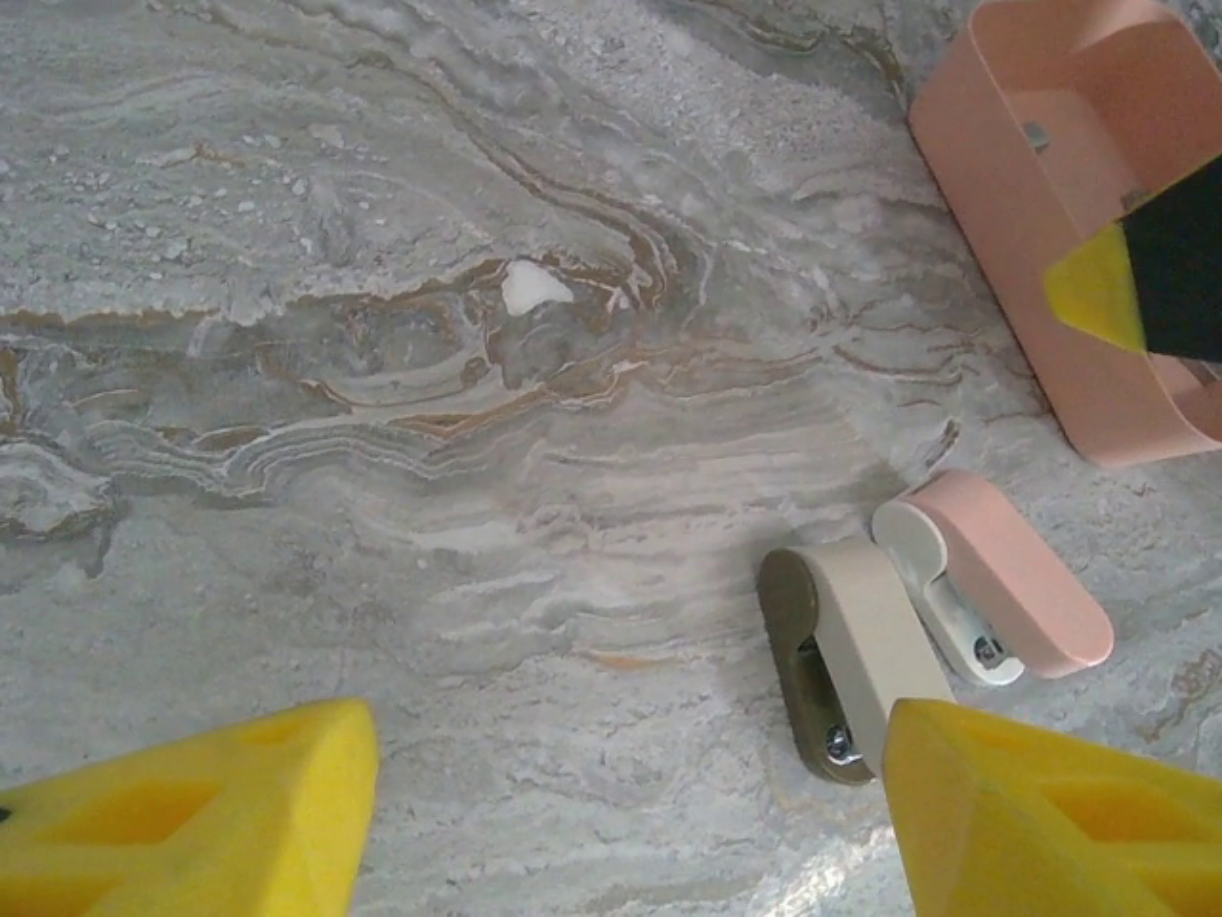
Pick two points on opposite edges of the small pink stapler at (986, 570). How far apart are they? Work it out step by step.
True span ≈ 6.1 cm
Edge pixels: (934, 480), (1048, 676)
Apparent span = √((1048 − 934)² + (676 − 480)²) = 227 px
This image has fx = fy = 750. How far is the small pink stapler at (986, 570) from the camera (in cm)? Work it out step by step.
Distance = focal length × true span / apparent span = 750 × 6.1 / 227 = 20.2 cm
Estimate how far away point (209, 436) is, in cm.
18.6
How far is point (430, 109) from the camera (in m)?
0.237
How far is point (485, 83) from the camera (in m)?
0.247
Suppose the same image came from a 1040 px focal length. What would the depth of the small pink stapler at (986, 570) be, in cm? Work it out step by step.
Distance = focal length × true span / apparent span = 1040 × 6.1 / 227 = 27.9 cm
